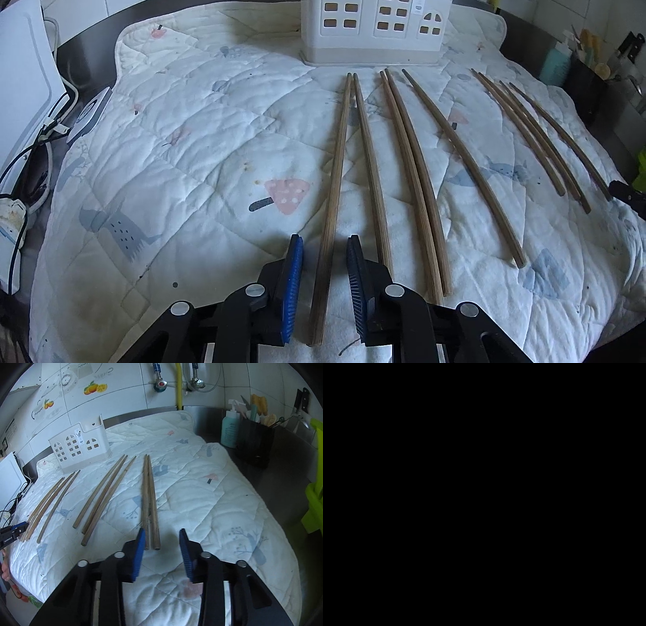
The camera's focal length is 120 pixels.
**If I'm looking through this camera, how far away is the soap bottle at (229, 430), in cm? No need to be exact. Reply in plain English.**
Around 29 cm.

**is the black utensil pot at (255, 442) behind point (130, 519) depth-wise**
yes

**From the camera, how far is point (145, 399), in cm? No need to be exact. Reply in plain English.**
About 35 cm from the camera.

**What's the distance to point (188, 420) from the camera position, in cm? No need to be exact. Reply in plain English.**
About 39 cm from the camera.

